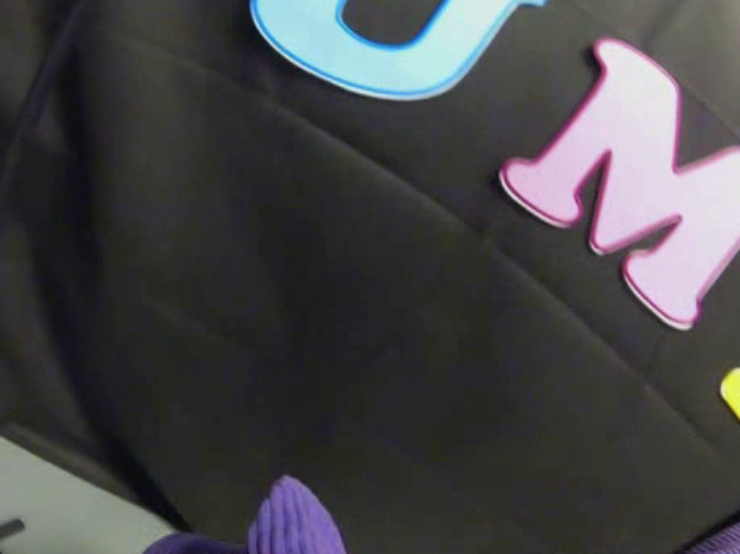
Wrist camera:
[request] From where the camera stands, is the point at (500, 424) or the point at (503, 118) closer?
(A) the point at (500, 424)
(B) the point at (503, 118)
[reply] B
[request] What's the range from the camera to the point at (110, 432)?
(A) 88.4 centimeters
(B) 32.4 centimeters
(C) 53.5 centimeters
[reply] A
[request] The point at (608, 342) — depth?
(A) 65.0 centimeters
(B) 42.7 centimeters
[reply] A
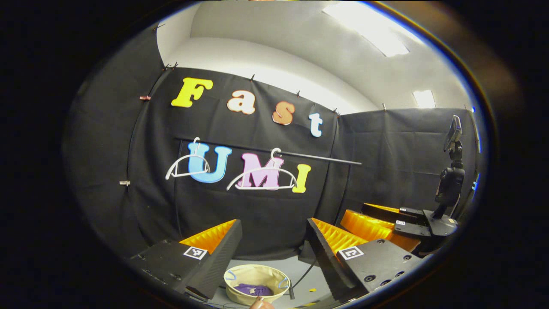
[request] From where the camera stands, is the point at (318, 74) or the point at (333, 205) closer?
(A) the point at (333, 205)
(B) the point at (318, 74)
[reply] A
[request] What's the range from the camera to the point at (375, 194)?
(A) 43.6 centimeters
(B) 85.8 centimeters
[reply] B
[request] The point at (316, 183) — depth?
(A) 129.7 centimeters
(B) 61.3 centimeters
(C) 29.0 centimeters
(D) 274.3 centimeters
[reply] A
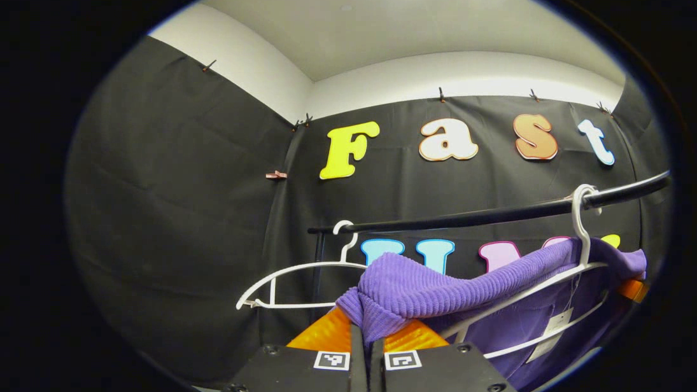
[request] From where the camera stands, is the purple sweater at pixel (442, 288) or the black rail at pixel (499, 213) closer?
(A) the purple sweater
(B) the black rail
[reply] A
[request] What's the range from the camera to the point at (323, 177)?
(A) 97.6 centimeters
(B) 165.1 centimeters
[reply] A
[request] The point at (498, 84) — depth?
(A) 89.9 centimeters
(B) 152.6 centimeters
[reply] A
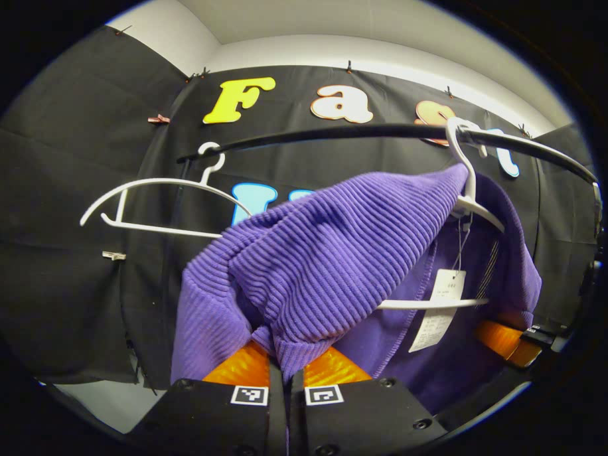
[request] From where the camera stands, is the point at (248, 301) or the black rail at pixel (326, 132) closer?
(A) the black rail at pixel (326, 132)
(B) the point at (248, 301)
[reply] B
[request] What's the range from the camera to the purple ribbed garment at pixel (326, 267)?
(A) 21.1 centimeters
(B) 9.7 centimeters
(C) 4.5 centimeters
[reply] B
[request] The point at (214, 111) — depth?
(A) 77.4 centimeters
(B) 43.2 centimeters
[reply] A
